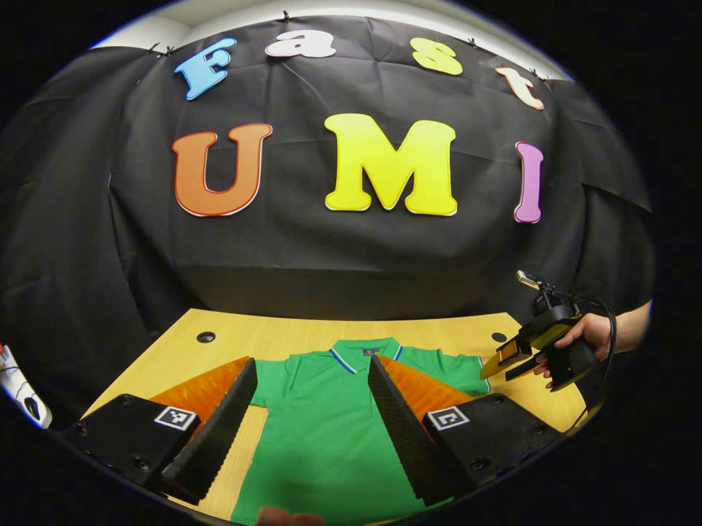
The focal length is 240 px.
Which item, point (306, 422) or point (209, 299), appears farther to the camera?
point (209, 299)

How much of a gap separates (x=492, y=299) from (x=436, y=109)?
0.710 meters

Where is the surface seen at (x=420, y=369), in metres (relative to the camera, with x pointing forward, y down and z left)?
(0.442, 0.257, -0.158)

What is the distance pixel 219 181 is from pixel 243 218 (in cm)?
14.6

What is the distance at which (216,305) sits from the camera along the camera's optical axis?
645 millimetres

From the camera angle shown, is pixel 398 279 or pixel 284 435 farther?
pixel 398 279

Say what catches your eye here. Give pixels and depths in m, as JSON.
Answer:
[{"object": "shirt", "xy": [327, 431], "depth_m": 0.297}]

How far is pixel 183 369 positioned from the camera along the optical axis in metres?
0.379

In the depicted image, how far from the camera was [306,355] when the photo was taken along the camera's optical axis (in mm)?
495

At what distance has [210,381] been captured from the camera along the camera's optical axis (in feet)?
0.304

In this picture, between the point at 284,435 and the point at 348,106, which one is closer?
the point at 284,435

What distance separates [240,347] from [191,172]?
57.1 centimetres

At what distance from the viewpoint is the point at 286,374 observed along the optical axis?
1.411 ft

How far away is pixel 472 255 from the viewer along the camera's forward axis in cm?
62.4

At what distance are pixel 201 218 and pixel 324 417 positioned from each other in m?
0.631

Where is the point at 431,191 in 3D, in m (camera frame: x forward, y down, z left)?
(0.584, -0.217, -0.224)

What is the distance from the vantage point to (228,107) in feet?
1.538

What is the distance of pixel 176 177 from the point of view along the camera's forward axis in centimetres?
50.3
